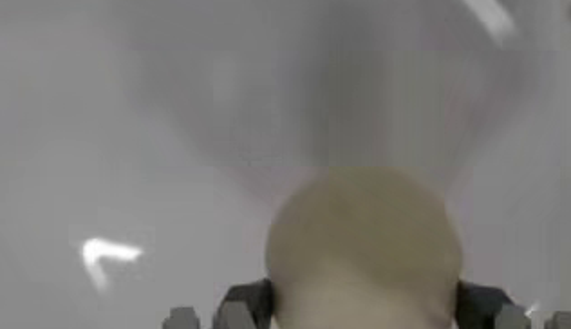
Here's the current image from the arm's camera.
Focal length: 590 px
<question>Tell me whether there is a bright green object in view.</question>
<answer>No, there isn't.</answer>
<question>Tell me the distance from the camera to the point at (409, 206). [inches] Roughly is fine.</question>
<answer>9 inches</answer>
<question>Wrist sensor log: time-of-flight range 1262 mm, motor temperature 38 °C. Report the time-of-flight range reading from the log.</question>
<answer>1262 mm</answer>
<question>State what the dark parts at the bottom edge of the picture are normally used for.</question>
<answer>They look like parts of a gripper, which is used for grasping and holding objects.</answer>
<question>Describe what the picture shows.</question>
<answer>A blurry, rounded beige object sits at the bottom between dark gripper parts, in front of a glossy grey surface with bright reflections.</answer>
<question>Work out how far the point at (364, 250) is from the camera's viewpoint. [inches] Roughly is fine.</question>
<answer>9 inches</answer>
